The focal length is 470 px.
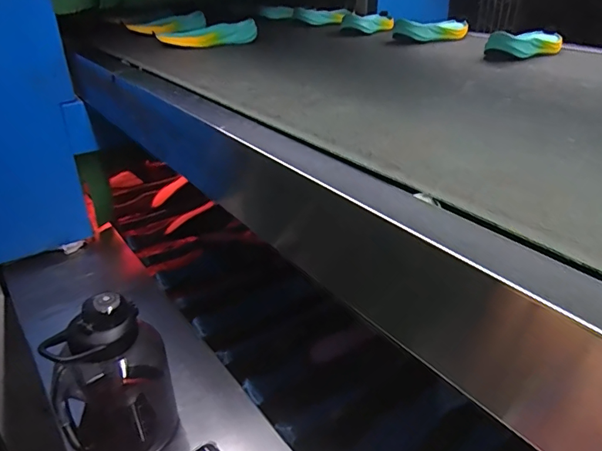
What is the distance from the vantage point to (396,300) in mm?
733

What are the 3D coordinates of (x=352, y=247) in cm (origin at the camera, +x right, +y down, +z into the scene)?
(8.0, 3.4, 72.8)

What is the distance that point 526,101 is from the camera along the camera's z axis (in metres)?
0.580

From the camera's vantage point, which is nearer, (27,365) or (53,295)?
(53,295)

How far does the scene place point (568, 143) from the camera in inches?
17.37

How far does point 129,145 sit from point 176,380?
0.596 meters

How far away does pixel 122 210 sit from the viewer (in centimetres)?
136.6

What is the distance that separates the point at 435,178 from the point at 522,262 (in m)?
0.120

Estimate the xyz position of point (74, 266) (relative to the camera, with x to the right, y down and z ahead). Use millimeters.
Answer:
(-479, 88, 1004)

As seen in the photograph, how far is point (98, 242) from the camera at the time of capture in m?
1.133

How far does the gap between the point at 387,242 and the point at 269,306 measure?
34.3 cm

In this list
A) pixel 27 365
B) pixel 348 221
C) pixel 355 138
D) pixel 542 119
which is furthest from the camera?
pixel 27 365

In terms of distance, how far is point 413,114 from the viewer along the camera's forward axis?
0.541 metres

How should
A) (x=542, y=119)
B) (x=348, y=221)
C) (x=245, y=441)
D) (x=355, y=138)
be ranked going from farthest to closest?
(x=348, y=221)
(x=245, y=441)
(x=542, y=119)
(x=355, y=138)

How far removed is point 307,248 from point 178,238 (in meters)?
0.597

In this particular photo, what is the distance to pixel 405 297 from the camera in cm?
73.2

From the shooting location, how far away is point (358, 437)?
69.9 centimetres

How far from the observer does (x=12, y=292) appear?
3.050ft

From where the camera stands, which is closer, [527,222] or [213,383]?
[527,222]

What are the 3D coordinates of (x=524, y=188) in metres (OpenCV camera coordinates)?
(0.171, -0.028, 0.358)

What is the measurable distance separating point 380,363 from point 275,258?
0.405 meters

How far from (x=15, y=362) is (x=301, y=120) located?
1.007m

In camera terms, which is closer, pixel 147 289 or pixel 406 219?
pixel 406 219
